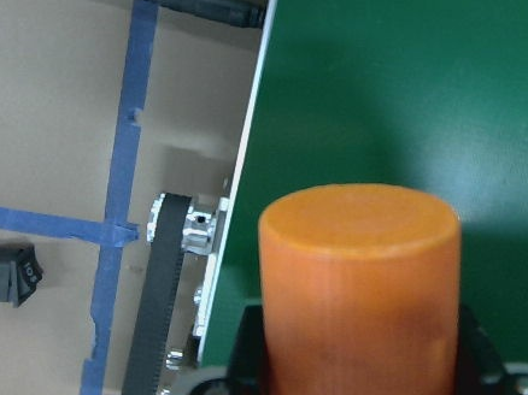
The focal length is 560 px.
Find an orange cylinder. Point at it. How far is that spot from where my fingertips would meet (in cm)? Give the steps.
Where the fingertips would meet: at (354, 337), depth: about 16.0 cm
Orange cylinder: at (359, 260), depth: about 11.7 cm
Forward = object depth - fingertip depth = 11.7 - 16.0 = -4.3 cm
Right of the fingertips: about -0.2 cm
Down from the fingertips: about -3.2 cm
Straight-line distance = sqrt(forward^2 + right^2 + down^2) = sqrt((-4.3)^2 + (-0.2)^2 + (-3.2)^2) = 5.4 cm
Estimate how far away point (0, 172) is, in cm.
23.5
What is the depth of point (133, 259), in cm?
24.7
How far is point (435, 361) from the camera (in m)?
0.127
